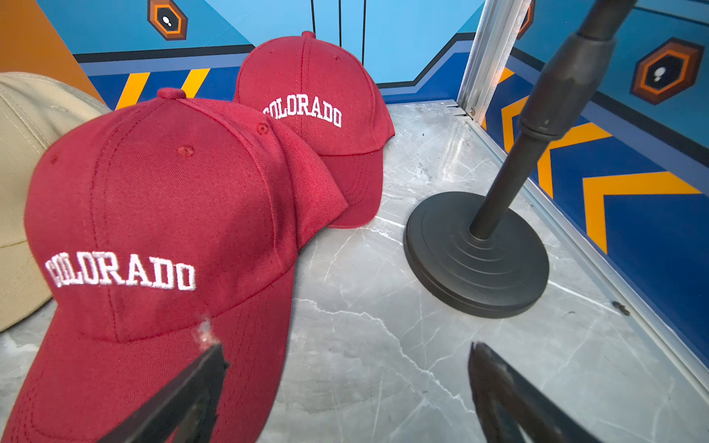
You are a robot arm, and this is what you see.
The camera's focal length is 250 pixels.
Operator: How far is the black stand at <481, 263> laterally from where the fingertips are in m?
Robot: right by 0.103 m
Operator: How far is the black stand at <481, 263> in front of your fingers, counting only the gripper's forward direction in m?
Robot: 0.095 m
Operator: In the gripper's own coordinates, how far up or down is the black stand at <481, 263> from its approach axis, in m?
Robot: down by 0.029 m
